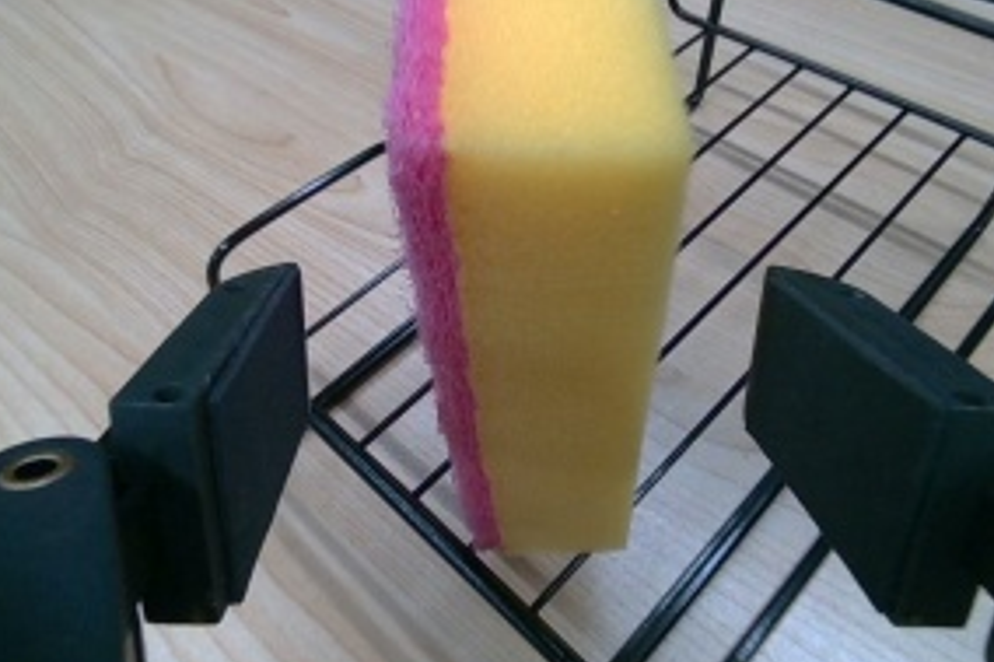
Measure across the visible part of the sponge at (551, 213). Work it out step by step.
Real span ~ 2.8 cm
Edges: (400, 213), (680, 213)
Apparent span = 680 - 400 = 280 px
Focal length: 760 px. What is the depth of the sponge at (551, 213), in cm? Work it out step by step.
Distance = focal length * real span / apparent span = 760 * 2.8 / 280 = 7.6 cm
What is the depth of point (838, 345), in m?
0.083
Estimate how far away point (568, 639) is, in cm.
17.6
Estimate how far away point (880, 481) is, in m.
0.076
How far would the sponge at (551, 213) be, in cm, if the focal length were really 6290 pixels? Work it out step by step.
Distance = focal length * real span / apparent span = 6290 * 2.8 / 280 = 62.9 cm
